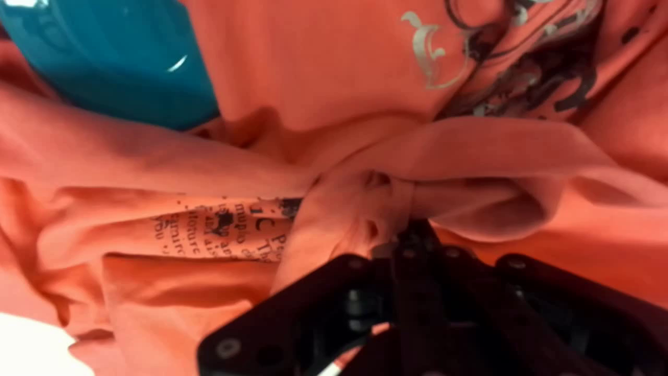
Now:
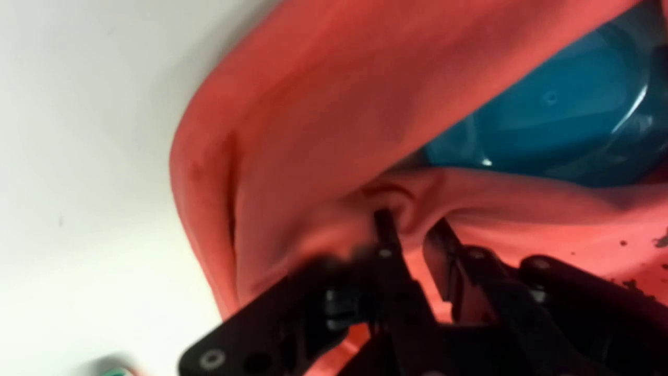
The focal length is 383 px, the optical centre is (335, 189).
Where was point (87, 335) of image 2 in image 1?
out of view
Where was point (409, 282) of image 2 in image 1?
on the gripper
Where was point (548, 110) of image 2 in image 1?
[136, 24]
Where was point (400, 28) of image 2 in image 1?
out of view
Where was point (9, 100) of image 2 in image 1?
out of view
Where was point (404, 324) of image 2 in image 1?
on the gripper
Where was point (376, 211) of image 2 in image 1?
moved
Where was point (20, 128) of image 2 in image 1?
out of view
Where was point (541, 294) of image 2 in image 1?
on the gripper
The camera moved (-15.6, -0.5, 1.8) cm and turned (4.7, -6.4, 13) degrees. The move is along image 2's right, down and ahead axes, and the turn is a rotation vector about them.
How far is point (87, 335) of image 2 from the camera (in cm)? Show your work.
Match in image 1: out of view, so can't triangulate
Depth by eye ≈ 23.4 cm
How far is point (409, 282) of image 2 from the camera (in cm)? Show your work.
Match in image 1: it moves with the camera, so can't triangulate
Depth by eye ≈ 10.4 cm
